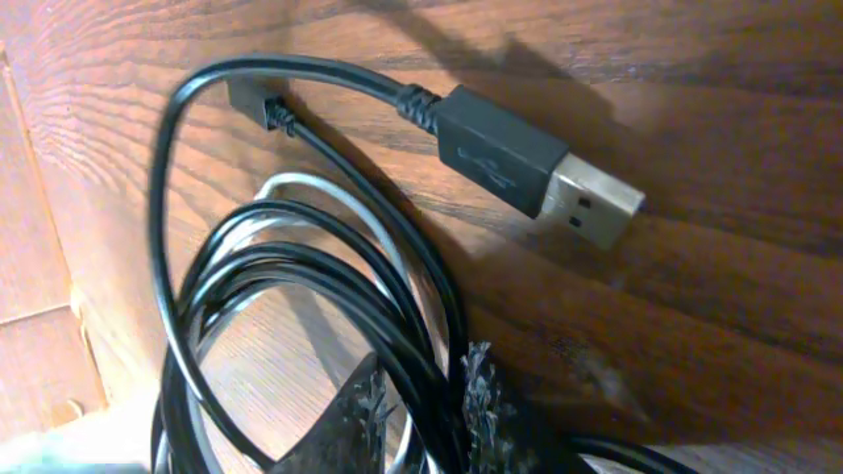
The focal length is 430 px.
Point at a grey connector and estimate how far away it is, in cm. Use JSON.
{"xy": [589, 199], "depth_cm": 6.6}
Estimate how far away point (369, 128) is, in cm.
10.4
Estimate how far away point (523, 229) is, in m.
0.081
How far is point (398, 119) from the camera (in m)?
0.097
